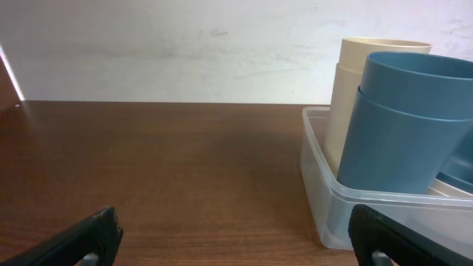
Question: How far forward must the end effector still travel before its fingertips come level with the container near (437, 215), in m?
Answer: Roughly 0.091m ahead of the tips.

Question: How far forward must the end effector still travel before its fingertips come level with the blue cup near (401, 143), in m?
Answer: Roughly 0.096m ahead of the tips.

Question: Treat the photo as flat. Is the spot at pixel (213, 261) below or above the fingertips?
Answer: In the photo, the spot at pixel (213, 261) is below the fingertips.

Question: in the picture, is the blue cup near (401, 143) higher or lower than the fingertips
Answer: The blue cup near (401, 143) is higher in the picture.

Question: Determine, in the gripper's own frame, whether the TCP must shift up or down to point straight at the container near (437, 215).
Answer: Move the gripper down.

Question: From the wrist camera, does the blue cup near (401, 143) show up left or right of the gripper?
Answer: Confirmed: right.

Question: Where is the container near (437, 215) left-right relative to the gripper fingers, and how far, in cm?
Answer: Roughly 18.3cm to the right.

